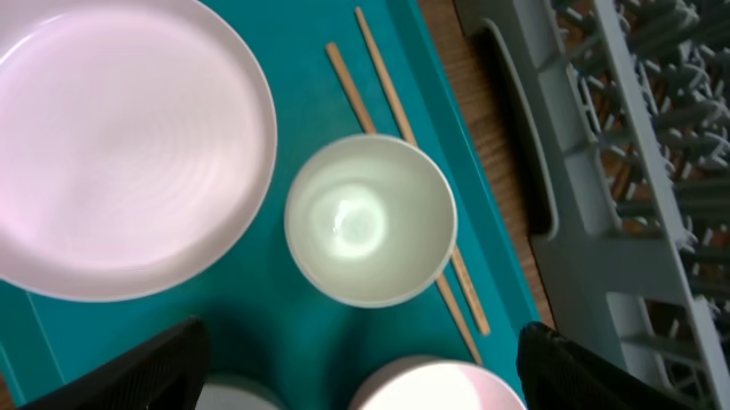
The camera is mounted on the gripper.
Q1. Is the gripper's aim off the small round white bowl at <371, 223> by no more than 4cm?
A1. yes

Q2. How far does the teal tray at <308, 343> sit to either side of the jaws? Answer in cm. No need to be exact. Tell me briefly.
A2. Just about 4cm to the left.

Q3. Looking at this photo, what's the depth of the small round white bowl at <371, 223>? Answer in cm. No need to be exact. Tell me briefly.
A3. Maybe 20cm.

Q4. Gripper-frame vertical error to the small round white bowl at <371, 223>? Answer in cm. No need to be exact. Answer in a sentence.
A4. You'd move 2cm down.

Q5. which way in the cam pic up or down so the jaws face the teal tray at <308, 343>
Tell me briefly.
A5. Down in the wrist-cam view.

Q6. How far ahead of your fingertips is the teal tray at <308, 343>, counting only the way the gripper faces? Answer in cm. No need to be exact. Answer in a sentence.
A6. That'd be 11cm.

